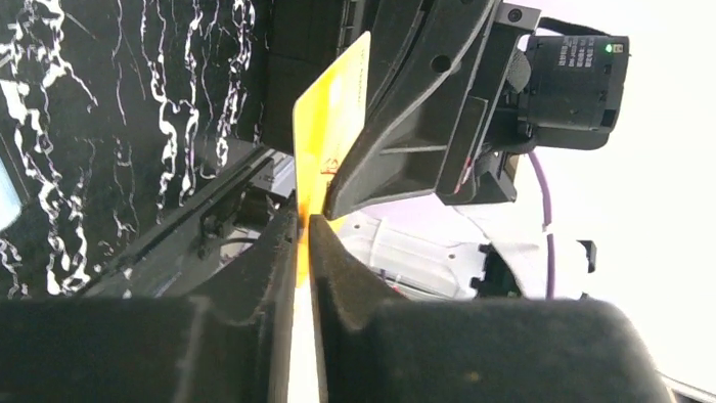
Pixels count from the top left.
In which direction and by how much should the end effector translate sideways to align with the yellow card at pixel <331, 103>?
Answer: right by 1.0 cm
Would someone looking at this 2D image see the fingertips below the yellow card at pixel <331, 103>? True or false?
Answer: true
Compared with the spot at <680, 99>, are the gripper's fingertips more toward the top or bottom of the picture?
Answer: bottom
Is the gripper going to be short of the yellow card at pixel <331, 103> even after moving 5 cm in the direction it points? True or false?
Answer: false
